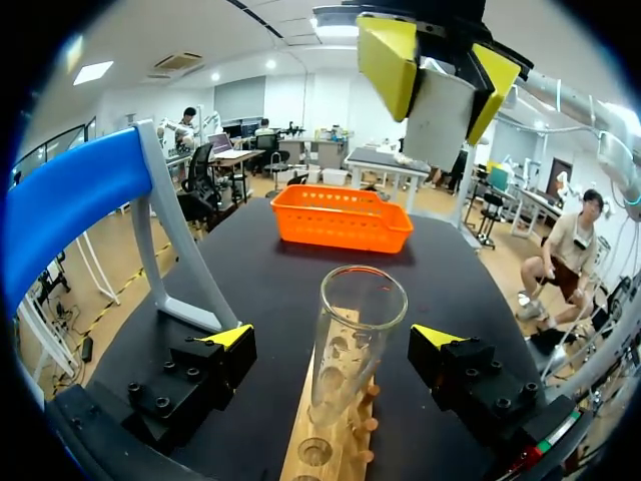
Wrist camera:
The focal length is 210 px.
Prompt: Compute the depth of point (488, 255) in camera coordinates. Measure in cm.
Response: 199.3 cm

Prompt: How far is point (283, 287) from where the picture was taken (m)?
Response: 0.340 m

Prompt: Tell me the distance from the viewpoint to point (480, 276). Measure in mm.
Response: 396 mm

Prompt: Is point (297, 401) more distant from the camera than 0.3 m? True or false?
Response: false

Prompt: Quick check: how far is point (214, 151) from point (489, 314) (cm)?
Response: 226.7 cm

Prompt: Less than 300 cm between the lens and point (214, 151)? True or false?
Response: true

